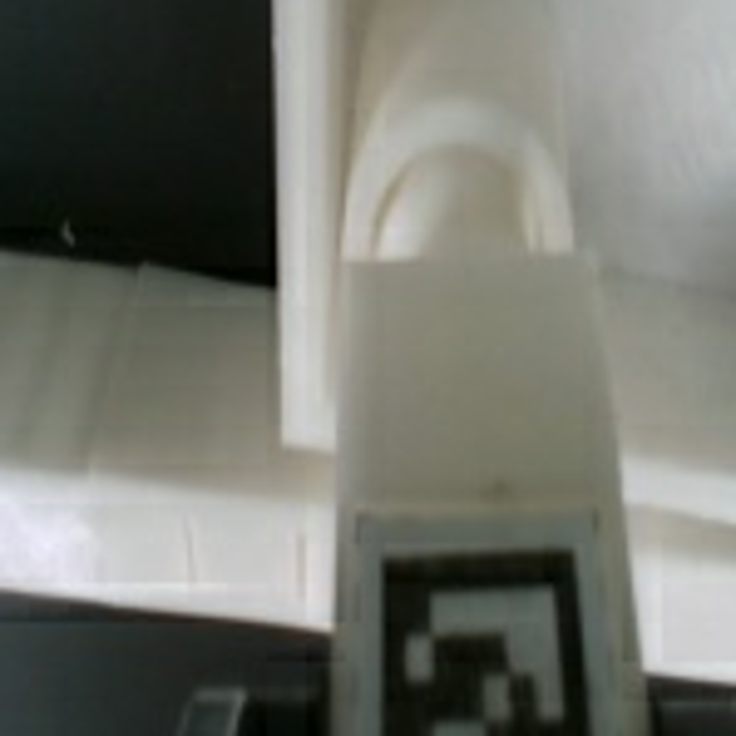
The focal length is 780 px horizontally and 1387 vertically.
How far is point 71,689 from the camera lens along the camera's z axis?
0.219 metres

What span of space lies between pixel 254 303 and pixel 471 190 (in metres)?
0.066

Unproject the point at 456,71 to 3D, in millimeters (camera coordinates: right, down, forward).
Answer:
(11, -21, 95)

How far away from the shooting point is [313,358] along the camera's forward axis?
0.127m

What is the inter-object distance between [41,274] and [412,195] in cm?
8.7

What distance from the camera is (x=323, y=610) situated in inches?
5.64

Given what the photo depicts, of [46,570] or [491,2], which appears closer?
[491,2]

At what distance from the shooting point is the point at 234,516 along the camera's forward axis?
0.136 m

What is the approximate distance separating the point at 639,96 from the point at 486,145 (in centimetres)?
4.9

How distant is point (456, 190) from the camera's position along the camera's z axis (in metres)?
0.094

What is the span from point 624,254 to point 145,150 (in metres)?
0.089

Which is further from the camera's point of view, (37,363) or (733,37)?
(37,363)

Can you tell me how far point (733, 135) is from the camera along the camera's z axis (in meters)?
0.131

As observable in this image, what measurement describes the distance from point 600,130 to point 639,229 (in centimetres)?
1.5

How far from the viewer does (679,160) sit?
5.28 inches

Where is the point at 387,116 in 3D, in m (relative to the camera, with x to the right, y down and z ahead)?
(0.002, -0.018, 0.098)

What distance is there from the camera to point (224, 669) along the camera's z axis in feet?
0.691

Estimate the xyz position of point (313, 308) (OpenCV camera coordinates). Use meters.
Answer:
(-0.008, -0.005, 0.122)

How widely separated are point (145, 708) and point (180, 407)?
3.89 inches

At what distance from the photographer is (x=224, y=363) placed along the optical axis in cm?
14.4

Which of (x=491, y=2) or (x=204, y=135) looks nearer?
(x=491, y=2)
